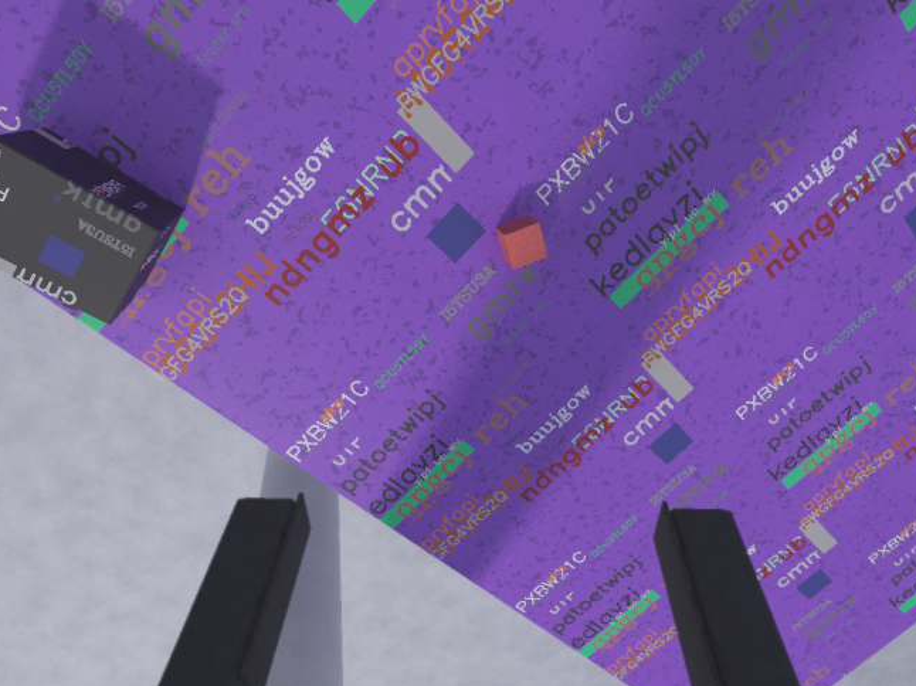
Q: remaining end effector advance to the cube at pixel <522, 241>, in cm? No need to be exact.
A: 21 centimeters
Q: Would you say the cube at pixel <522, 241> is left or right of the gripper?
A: right
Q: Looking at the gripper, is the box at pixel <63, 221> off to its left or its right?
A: left
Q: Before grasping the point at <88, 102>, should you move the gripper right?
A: no
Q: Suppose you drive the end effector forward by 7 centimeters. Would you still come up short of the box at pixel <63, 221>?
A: yes
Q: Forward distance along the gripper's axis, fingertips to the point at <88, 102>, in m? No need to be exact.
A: 0.20 meters
